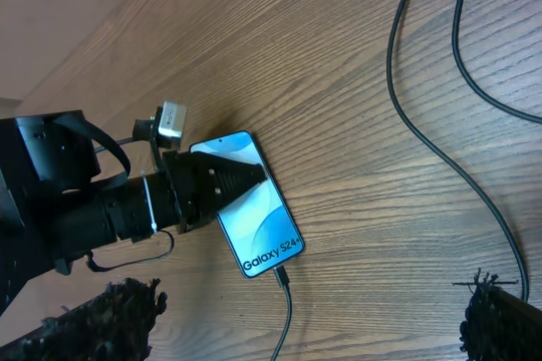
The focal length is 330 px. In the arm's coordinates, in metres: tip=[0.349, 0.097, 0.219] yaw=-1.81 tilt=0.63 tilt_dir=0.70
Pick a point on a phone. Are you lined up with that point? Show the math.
Phone: pixel (255, 220)
Spot straight below the gripper: (445, 201)
Gap right in the picture ≈ -0.195 m
Gap up in the picture ≈ -0.032 m
Picture right, in the arm's axes = (cos(yaw), sin(yaw)) = (cos(-1.81), sin(-1.81)) = (-0.237, -0.972)
Picture up, in the arm's axes = (-sin(yaw), cos(yaw)) = (0.972, -0.237)
Move = gap right × picture right + gap up × picture up = -0.195 × (-0.237, -0.972) + (-0.032) × (0.972, -0.237) = (0.015, 0.197) m
Goal = tip + move = (0.349, 0.097) + (0.015, 0.197) = (0.364, 0.294) m
Length of the move = √(0.015² + 0.197²) = 0.198 m
Lined up (within 0.02 m)? 0.198 ≥ 0.02, so no
